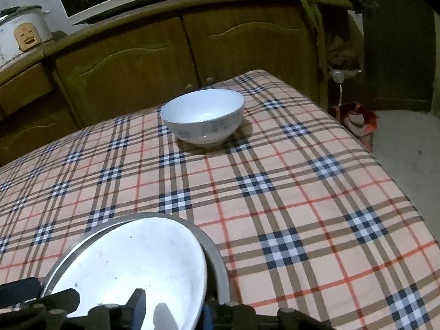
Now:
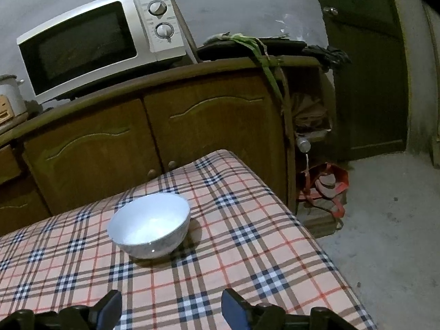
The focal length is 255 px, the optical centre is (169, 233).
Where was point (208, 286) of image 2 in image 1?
[268, 168]
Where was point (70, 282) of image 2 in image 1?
[115, 172]
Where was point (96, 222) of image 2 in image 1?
[138, 123]
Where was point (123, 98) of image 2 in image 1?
[162, 16]
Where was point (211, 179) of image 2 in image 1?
[254, 90]
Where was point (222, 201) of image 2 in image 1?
[268, 105]
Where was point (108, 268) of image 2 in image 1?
[157, 157]
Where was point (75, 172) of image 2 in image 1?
[109, 86]
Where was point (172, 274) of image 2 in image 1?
[227, 158]
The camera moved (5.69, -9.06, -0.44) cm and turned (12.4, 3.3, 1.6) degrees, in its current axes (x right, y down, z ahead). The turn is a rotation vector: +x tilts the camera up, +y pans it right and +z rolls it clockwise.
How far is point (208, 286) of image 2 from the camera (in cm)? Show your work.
Match in image 1: (268, 168)
Lens distortion: too large to triangulate
Estimated depth ≈ 33.1 cm
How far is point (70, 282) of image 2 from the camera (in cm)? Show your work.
Match in image 1: (115, 172)
Lens distortion: too large to triangulate
Estimated depth ≈ 40.8 cm
